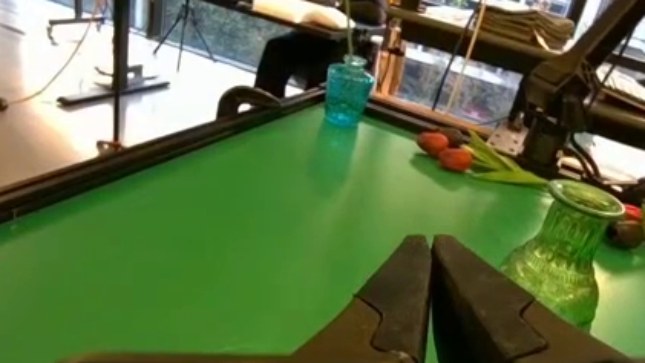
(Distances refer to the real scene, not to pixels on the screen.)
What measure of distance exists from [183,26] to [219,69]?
0.435 meters

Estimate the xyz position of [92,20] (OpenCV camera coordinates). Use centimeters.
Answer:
(-166.0, -117.6, 380.6)

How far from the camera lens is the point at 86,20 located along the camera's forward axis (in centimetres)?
388.9

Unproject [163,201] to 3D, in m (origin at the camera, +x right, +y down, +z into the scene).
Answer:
(-0.146, 0.018, 0.481)

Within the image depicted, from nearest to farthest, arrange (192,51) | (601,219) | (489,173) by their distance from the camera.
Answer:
1. (601,219)
2. (489,173)
3. (192,51)

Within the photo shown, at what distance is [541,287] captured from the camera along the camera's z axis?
12.82 inches

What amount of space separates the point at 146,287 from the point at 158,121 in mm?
2888

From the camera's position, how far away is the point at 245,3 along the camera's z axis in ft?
7.385

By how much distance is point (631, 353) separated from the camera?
393 mm

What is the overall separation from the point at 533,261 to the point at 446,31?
2.970 ft

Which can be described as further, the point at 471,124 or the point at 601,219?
the point at 471,124

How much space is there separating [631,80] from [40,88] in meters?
3.280

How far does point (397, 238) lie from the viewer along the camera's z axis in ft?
1.633

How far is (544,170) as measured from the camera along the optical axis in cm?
72.3

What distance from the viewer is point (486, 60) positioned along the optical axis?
112.2 centimetres

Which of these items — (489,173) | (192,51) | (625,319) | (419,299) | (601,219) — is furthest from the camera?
(192,51)

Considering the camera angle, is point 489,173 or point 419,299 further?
point 489,173

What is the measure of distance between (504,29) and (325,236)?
85.9 centimetres

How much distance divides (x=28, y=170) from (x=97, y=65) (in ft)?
4.965

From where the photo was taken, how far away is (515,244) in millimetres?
528

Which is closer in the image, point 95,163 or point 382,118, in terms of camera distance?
point 95,163

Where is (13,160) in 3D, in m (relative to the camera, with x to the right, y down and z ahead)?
(-1.418, -0.101, 2.464)

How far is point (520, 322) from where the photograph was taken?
0.064 meters
